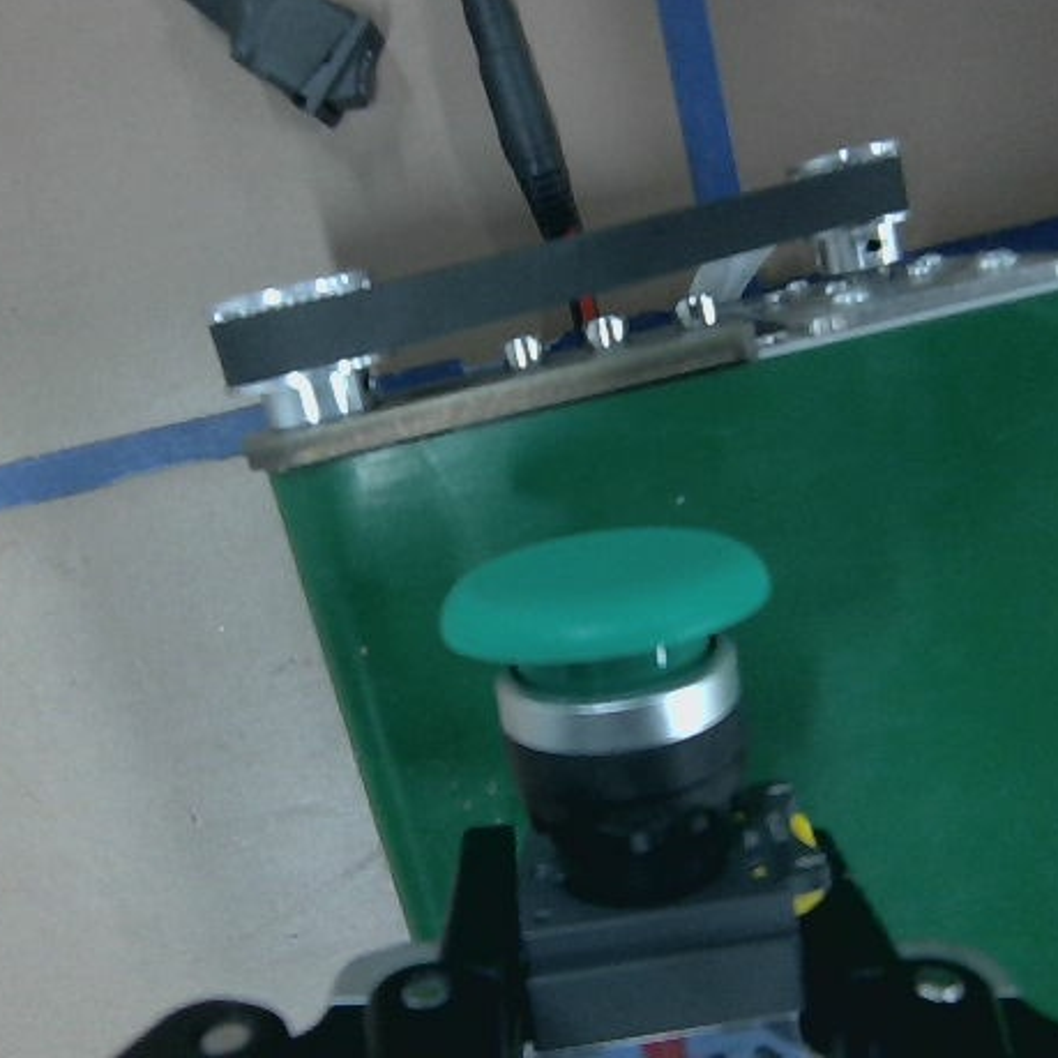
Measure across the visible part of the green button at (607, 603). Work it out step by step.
Real size ≈ 4.1 cm
Opposite edges: (442, 632), (767, 576)
Size in pixels = √((767 - 442)² + (632 - 576)²) = 330 px
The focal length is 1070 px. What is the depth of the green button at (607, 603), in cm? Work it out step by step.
Depth = focal length × real size / size in pixels = 1070 × 4.1 / 330 = 13.3 cm
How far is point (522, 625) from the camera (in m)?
0.126
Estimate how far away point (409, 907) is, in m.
0.185
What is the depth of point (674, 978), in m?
0.115
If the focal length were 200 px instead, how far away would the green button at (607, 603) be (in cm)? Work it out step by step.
Depth = focal length × real size / size in pixels = 200 × 4.1 / 330 = 2.5 cm
